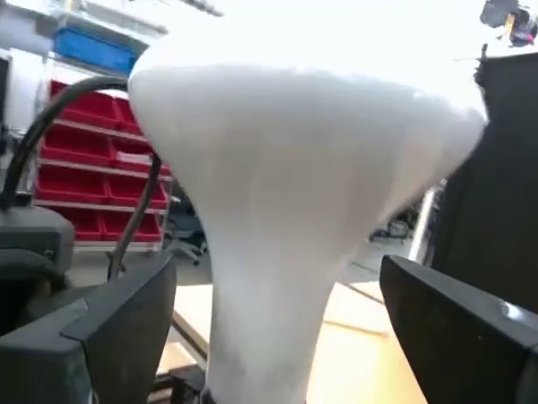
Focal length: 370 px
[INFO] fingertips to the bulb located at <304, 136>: 47 millimetres
